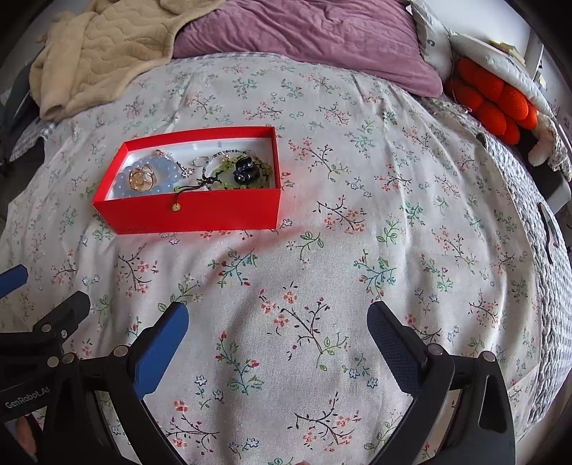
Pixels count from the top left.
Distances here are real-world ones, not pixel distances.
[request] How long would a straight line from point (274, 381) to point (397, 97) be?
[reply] Looks like 50.3 centimetres.
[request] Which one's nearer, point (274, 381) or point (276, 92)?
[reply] The closer one is point (274, 381).
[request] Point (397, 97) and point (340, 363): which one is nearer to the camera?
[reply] Point (340, 363) is closer.
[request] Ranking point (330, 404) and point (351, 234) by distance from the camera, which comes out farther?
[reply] That's point (351, 234).
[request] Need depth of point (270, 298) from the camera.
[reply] The camera is 17.4 centimetres from point (270, 298).
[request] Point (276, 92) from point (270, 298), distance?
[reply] Around 32.9 centimetres, point to point.
